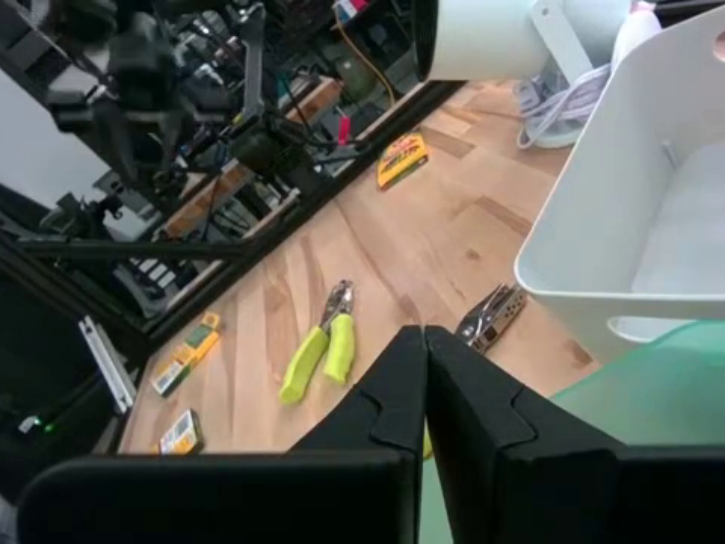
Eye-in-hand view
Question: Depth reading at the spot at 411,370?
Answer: 81 millimeters

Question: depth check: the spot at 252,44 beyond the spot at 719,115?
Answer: yes

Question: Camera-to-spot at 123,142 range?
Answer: 522 millimeters

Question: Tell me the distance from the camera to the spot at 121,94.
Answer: 507 millimeters

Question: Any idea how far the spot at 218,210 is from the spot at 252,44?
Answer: 1100 millimeters

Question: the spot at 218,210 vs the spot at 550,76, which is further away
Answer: the spot at 218,210

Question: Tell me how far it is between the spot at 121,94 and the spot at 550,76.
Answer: 416 millimeters

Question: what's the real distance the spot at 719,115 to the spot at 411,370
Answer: 304 millimeters

